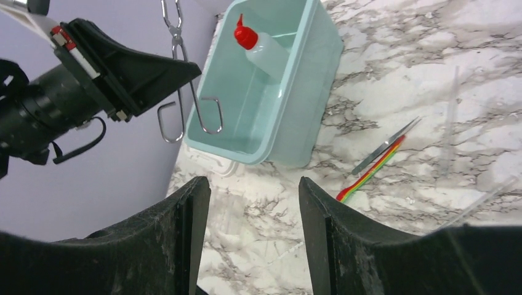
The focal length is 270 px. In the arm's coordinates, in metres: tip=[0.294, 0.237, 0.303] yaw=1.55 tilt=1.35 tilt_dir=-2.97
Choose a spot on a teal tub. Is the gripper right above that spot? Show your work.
Teal tub: pixel (283, 109)
Spot straight below the gripper: (399, 229)
Error right in the picture ≈ -0.079 m
Error up in the picture ≈ 0.149 m
Picture right, in the arm's axes = (cos(yaw), sin(yaw)) = (cos(1.55), sin(1.55)) = (0.021, 1.000)
Picture up, in the arm's axes = (-sin(yaw), cos(yaw)) = (-1.000, 0.021)
Move = error right * picture right + error up * picture up = -0.079 * (0.021, 1.000) + 0.149 * (-1.000, 0.021) = (-0.151, -0.076) m
New position = tip + move = (0.294, 0.237) + (-0.151, -0.076) = (0.143, 0.161) m
Length of the move = sqrt((-0.151)^2 + (-0.076)^2) = 0.169 m
Lined up (within 0.02 m)? 0.169 >= 0.02, so no
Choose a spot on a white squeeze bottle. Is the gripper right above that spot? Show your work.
White squeeze bottle: pixel (267, 55)
Spot straight below the gripper: (399, 229)
Error right in the picture ≈ -0.138 m
Error up in the picture ≈ 0.309 m
Picture right, in the arm's axes = (cos(yaw), sin(yaw)) = (cos(1.55), sin(1.55)) = (0.021, 1.000)
Picture up, in the arm's axes = (-sin(yaw), cos(yaw)) = (-1.000, 0.021)
Move = error right * picture right + error up * picture up = -0.138 * (0.021, 1.000) + 0.309 * (-1.000, 0.021) = (-0.312, -0.132) m
New position = tip + move = (0.294, 0.237) + (-0.312, -0.132) = (-0.018, 0.105) m
Length of the move = sqrt((-0.312)^2 + (-0.132)^2) = 0.339 m
Lined up (within 0.02 m)? 0.339 >= 0.02, so no
